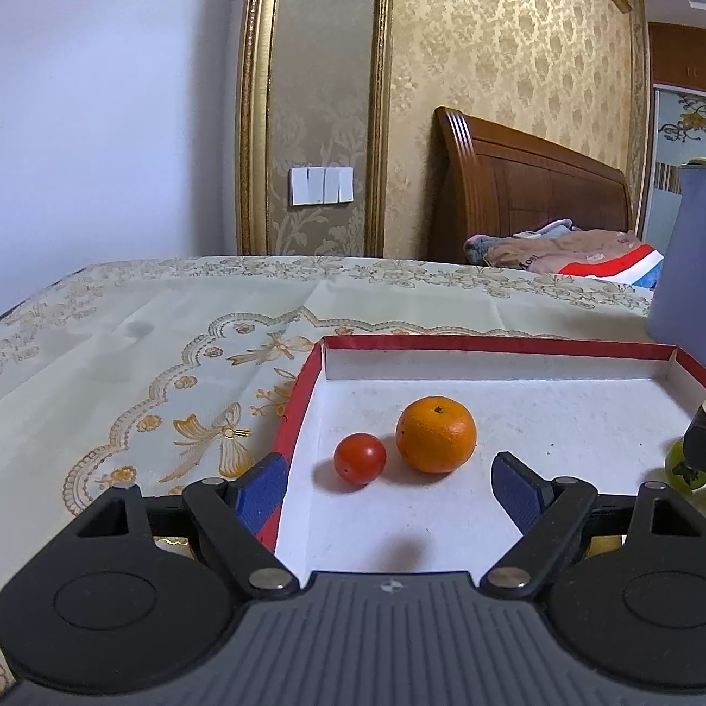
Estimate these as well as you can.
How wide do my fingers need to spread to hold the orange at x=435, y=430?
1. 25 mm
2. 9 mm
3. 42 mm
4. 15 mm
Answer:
3. 42 mm
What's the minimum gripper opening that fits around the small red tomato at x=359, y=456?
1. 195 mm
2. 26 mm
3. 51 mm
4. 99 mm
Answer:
2. 26 mm
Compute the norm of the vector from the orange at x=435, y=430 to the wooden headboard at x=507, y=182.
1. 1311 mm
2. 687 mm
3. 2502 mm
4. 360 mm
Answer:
1. 1311 mm
